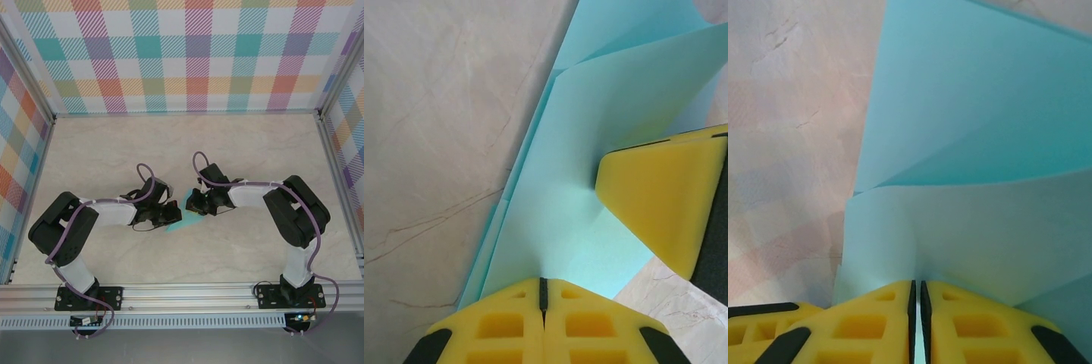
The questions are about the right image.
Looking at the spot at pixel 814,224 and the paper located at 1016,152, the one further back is the spot at pixel 814,224.
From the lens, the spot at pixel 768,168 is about 13 centimeters away.
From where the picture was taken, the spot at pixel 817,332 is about 6 centimeters away.
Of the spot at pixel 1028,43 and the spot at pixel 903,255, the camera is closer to the spot at pixel 1028,43.
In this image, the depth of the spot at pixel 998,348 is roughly 6 centimeters.
